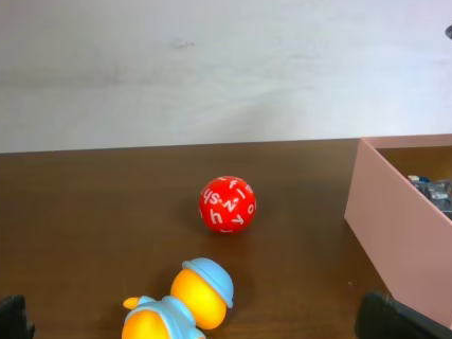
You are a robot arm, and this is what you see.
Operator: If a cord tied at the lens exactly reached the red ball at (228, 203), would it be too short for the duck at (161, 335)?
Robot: no
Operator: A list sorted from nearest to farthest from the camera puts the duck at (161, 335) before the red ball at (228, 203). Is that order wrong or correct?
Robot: correct
